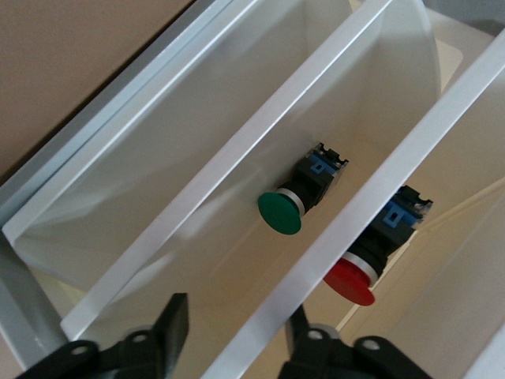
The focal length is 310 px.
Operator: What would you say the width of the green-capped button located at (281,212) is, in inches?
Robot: I'd estimate 1.5 in.
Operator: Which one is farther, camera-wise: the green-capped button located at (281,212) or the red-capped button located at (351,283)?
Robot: The green-capped button is further.
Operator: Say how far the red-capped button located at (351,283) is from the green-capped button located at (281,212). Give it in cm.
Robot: They're about 6.7 cm apart.
